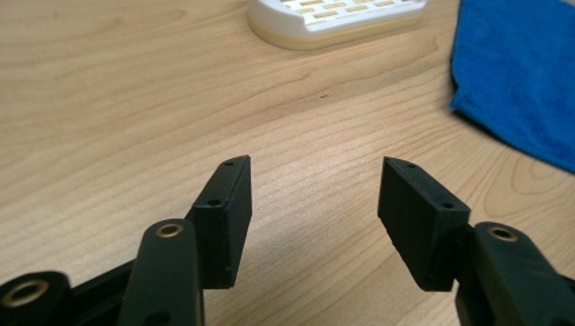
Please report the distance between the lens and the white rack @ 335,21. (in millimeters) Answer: 208 mm
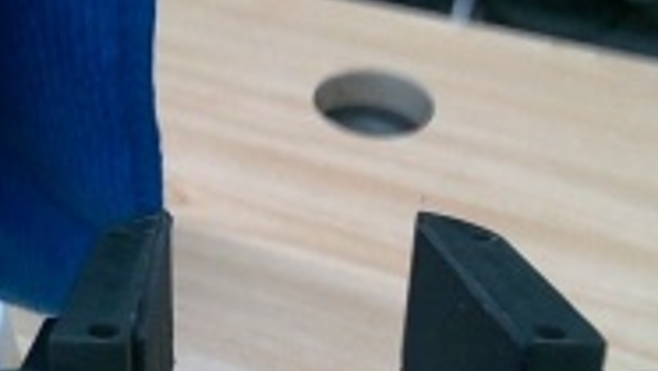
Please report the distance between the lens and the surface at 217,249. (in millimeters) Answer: 253 mm
